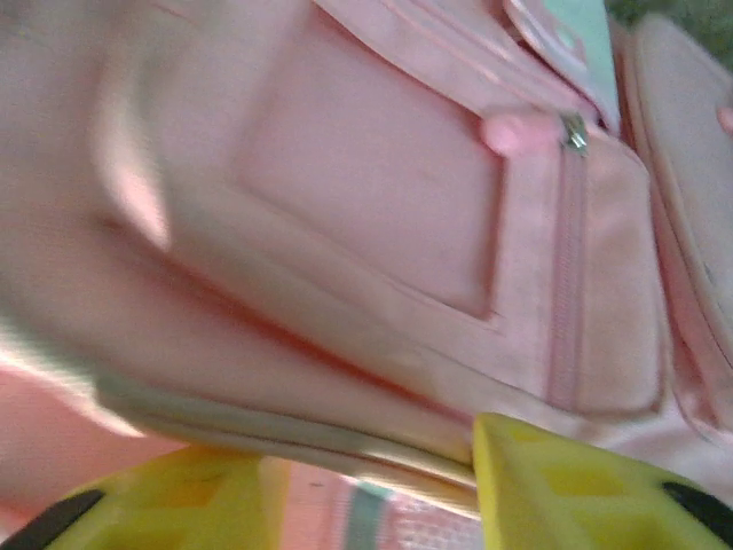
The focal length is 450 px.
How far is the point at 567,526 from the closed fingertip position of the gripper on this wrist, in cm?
4.5

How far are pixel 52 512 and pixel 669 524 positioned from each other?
0.267ft

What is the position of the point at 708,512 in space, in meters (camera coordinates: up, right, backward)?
(-0.031, 0.044, -0.057)

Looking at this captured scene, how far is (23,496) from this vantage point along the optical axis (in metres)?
0.129

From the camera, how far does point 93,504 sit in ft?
0.203

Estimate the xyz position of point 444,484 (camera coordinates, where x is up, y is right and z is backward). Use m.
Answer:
(-0.044, 0.016, -0.093)

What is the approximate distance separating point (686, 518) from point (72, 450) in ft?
0.513

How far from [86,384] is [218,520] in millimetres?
35

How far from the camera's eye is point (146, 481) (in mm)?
69

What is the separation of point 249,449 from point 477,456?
0.044m

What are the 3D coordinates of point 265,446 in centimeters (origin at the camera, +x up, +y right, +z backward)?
(-3.1, -1.9, -8.0)

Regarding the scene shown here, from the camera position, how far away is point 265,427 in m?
0.084

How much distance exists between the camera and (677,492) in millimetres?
62

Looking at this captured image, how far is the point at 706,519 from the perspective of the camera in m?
0.056

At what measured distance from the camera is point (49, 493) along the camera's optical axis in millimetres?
132

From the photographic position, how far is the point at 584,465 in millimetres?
71

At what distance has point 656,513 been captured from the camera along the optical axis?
0.189 ft

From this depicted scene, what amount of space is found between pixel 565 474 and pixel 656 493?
0.013 meters
